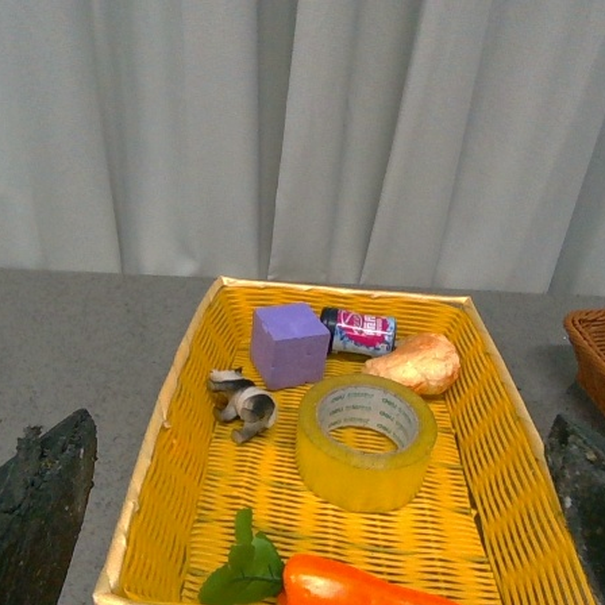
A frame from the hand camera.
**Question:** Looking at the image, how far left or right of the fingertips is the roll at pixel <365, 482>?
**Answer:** For the roll at pixel <365, 482>: 6.2cm right.

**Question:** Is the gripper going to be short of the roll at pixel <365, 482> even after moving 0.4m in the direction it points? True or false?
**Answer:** false

